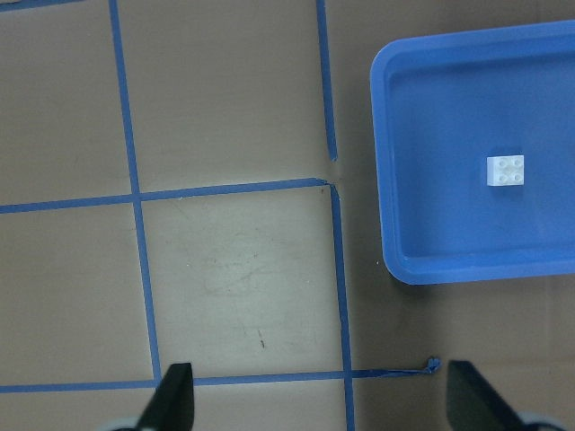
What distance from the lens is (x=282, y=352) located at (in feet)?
1.71

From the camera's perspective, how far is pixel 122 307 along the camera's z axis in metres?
0.53

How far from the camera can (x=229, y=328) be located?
0.52m

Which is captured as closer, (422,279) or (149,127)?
(422,279)

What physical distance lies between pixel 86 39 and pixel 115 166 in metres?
0.15

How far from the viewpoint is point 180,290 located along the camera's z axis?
1.710ft

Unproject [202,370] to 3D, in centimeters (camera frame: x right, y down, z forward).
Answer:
(-11.4, 19.9, 53.0)

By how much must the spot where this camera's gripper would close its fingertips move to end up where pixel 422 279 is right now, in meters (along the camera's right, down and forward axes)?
(0.136, 0.015, 0.308)

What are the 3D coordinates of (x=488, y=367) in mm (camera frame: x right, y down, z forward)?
(240, 187, 507)

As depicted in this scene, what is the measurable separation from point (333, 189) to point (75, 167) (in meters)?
0.32

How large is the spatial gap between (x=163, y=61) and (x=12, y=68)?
189mm

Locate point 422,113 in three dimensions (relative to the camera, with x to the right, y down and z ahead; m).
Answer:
(0.151, -0.116, 0.477)

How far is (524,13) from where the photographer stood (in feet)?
1.51

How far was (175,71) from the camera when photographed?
19.42 inches

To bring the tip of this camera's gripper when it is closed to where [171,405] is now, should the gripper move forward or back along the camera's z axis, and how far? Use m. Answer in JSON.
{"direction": "back", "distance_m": 0.042}

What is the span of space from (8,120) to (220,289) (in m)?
0.34

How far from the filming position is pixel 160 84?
496 mm

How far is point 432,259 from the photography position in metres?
0.49

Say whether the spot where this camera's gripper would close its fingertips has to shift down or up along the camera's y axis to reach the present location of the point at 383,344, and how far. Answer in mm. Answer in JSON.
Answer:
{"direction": "down", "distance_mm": 101}

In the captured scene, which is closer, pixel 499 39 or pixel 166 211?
pixel 499 39

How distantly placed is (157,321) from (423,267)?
334 millimetres

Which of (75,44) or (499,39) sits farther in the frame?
(75,44)

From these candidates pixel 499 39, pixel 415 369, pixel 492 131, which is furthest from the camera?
pixel 415 369

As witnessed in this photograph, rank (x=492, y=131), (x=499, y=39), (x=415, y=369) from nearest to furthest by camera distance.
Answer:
(x=499, y=39)
(x=492, y=131)
(x=415, y=369)

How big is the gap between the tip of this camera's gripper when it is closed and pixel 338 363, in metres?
0.38

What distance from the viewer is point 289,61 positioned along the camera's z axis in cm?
48.4

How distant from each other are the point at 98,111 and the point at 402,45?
0.36 m
